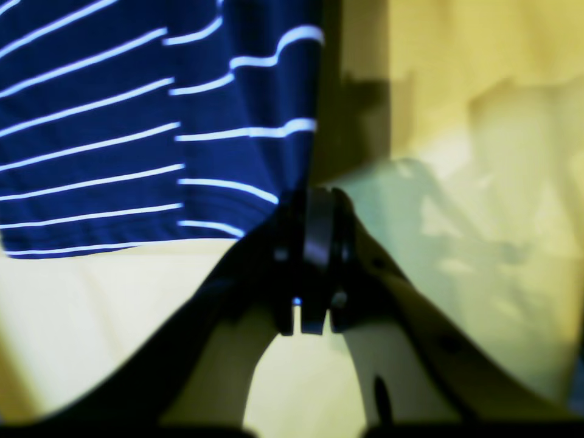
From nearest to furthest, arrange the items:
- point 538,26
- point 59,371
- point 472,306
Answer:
1. point 538,26
2. point 472,306
3. point 59,371

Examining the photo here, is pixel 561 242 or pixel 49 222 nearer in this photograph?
pixel 561 242

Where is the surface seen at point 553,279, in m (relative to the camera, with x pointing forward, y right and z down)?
(0.173, 0.144, 0.033)

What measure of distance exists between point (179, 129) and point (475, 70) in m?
0.168

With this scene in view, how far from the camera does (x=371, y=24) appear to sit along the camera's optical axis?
16.0 cm

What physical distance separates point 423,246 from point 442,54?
10.2 centimetres

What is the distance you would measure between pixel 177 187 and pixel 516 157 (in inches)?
7.79

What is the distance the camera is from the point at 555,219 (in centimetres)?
16.2

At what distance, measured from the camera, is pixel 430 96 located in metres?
0.162

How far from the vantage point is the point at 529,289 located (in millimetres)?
179

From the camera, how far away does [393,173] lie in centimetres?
18.3

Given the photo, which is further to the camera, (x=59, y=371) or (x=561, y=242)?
(x=59, y=371)

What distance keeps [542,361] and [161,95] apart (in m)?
0.286

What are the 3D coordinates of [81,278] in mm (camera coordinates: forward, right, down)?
(311, -192, 55)

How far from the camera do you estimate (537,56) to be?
14.2 cm

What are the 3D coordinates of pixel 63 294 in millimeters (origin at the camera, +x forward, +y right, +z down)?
(328, -221, 73)

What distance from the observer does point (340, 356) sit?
0.779ft

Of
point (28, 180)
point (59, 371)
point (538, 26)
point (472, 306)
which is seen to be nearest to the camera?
point (538, 26)

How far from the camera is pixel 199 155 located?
8.33 inches

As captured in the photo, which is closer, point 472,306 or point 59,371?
point 472,306

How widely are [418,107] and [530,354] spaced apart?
165mm

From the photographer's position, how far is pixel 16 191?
0.918 ft
